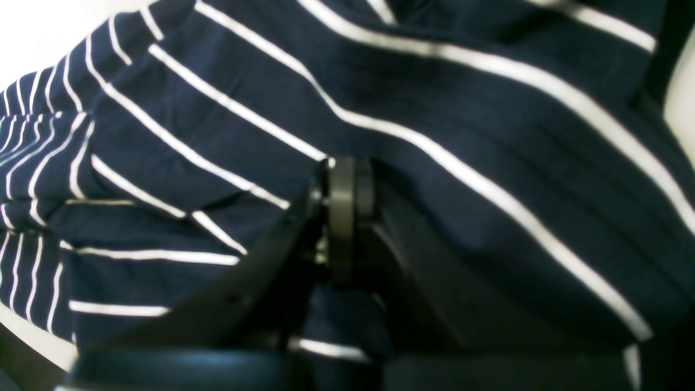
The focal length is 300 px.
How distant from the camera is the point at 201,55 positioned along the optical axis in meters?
0.143

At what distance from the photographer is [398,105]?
0.108 metres

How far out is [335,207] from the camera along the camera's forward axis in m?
0.091

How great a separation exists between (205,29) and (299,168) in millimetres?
88

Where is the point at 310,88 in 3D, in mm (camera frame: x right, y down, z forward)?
(-15, -43, 119)

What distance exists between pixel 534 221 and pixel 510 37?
62mm

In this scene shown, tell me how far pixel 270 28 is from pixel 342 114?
0.186ft

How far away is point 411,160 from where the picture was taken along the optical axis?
10.0 cm

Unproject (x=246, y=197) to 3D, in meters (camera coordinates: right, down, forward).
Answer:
(-0.043, 0.001, 0.127)

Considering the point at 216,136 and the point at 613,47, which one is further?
the point at 216,136

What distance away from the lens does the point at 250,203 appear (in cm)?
12.7

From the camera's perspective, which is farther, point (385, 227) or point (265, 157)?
point (265, 157)

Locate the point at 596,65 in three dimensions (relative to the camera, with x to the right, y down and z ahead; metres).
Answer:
(0.077, -0.040, 0.091)

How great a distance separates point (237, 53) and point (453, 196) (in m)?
0.113

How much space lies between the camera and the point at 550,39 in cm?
9.6

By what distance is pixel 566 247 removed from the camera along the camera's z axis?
0.298 feet

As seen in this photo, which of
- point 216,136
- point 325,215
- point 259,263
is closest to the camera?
point 259,263

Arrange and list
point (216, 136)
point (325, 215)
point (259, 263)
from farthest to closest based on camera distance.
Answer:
point (216, 136)
point (325, 215)
point (259, 263)

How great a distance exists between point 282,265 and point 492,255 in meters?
0.067

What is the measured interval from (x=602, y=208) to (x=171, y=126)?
0.171 meters

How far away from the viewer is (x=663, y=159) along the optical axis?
0.277 feet

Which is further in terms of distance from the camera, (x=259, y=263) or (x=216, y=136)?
(x=216, y=136)

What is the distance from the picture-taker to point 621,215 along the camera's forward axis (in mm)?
88
